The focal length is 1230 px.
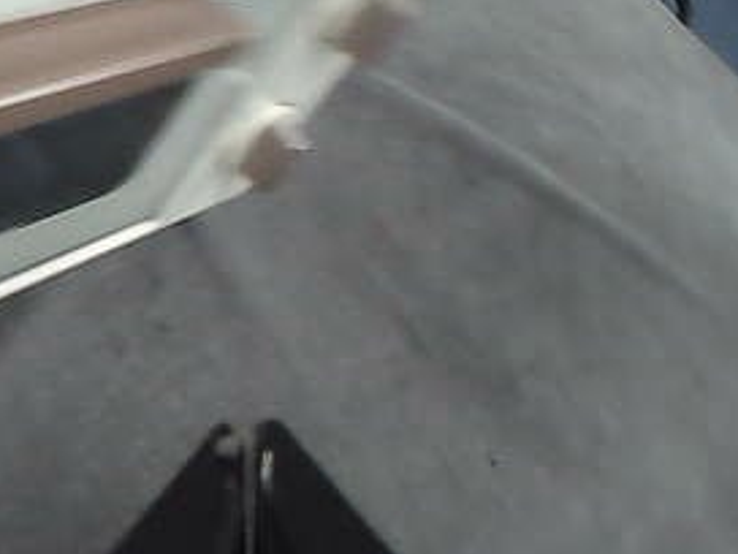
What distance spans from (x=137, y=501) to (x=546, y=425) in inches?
9.06

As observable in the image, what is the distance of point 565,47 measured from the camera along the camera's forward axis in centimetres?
86.9

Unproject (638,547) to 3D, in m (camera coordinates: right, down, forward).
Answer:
(0.122, 0.122, 0.594)

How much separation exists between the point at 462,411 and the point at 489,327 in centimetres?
6.5

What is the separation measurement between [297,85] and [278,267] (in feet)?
0.402

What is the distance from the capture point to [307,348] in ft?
1.809

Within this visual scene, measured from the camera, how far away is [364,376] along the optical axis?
1.839 feet

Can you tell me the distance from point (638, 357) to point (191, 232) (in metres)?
0.268

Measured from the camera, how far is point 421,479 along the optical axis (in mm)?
543

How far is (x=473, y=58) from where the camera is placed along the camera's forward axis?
31.20 inches

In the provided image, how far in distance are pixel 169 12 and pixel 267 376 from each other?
0.792 feet

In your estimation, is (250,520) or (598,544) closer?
(250,520)

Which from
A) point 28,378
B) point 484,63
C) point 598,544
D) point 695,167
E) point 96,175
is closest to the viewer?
point 96,175

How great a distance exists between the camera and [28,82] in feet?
0.881

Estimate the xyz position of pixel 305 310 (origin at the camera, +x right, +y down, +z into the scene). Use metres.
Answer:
(-0.029, 0.015, 0.565)

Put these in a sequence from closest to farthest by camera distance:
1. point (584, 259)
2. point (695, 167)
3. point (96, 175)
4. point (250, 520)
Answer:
point (250, 520) < point (96, 175) < point (584, 259) < point (695, 167)

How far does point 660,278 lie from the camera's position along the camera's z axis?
74.8 centimetres

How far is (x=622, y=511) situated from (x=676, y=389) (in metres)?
0.108

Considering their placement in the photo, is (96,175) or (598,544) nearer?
(96,175)

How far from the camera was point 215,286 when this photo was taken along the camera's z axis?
542 mm

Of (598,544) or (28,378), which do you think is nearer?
(28,378)

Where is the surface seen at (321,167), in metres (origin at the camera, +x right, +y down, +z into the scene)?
(-0.024, -0.057, 0.638)

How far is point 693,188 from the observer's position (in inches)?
33.09
